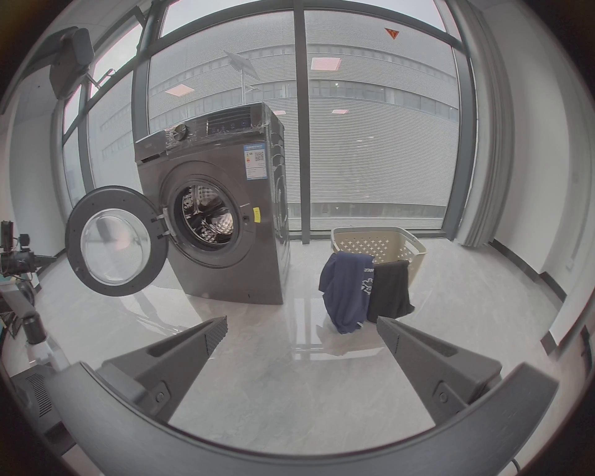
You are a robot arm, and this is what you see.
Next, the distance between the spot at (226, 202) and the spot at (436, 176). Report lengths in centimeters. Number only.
168.8

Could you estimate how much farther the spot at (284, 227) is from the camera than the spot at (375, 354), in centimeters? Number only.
27.3

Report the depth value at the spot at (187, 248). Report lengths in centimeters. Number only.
64.0

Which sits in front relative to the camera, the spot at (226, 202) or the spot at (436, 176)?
spot at (226, 202)

